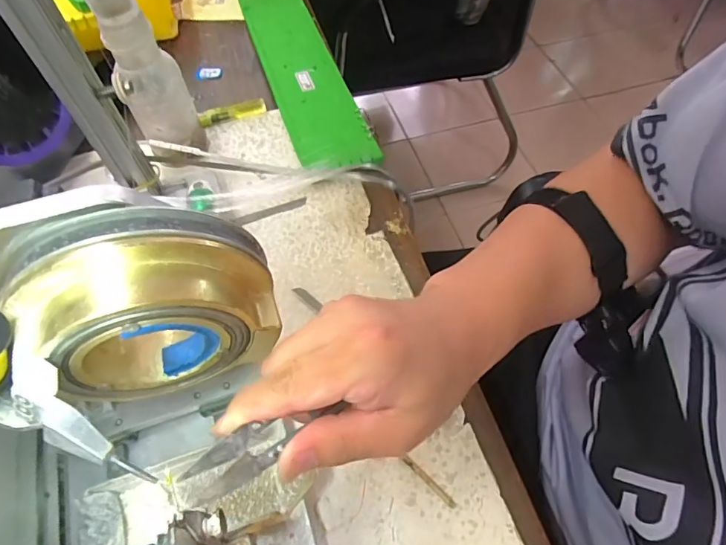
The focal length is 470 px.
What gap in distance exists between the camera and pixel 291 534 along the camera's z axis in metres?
0.293

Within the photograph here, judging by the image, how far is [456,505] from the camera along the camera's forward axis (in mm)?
319

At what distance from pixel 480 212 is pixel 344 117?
0.854 m

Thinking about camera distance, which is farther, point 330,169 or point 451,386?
point 330,169

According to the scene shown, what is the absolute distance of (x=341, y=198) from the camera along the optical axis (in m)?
0.453

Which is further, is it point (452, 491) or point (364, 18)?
point (364, 18)

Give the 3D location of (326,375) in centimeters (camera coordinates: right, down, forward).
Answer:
(-1.6, 4.5, 20.9)

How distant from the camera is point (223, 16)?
1.999ft

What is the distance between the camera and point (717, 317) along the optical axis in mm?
264

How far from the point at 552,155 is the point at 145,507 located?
4.578 feet

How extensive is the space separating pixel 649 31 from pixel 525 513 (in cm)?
186.1

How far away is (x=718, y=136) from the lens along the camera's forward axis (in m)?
0.270

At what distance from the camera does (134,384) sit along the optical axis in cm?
24.1

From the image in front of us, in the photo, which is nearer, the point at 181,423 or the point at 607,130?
the point at 181,423

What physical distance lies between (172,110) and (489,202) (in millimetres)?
1012

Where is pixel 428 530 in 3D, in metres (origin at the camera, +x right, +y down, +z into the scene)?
(0.042, 0.168, 0.312)

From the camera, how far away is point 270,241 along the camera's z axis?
43.4 cm

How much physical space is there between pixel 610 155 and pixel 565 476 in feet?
0.807

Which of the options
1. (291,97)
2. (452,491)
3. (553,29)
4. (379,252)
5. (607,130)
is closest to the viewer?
(452,491)

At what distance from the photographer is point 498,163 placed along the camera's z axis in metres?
1.393

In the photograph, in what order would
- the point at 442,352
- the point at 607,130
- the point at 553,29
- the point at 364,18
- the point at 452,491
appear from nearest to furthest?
the point at 442,352 < the point at 452,491 < the point at 364,18 < the point at 607,130 < the point at 553,29

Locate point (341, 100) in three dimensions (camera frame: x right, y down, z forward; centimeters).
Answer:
(-2.4, -19.3, 51.5)

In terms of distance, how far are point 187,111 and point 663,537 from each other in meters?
0.477
